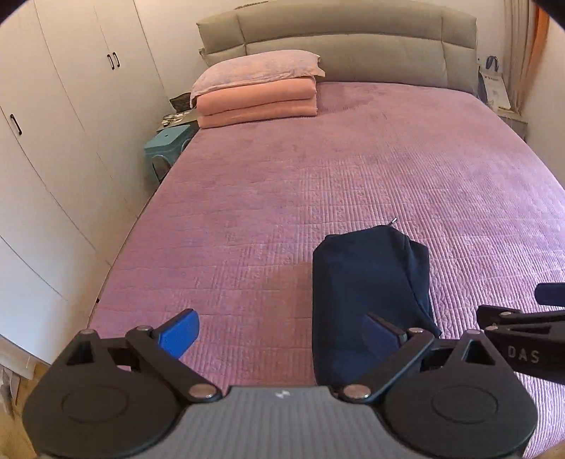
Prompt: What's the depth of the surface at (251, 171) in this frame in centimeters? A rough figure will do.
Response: approx. 88 cm

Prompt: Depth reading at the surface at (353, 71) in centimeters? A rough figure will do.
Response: approx. 135 cm

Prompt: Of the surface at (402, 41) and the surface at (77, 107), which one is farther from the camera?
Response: the surface at (402, 41)

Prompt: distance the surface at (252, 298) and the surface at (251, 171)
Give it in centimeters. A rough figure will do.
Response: approx. 49 cm

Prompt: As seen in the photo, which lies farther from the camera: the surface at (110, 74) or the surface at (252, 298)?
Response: the surface at (110, 74)

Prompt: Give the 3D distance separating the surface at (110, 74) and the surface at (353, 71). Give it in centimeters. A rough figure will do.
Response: approx. 158 cm

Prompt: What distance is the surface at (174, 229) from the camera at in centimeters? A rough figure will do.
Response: approx. 75 cm

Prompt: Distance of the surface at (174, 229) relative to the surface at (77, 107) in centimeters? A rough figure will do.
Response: approx. 113 cm

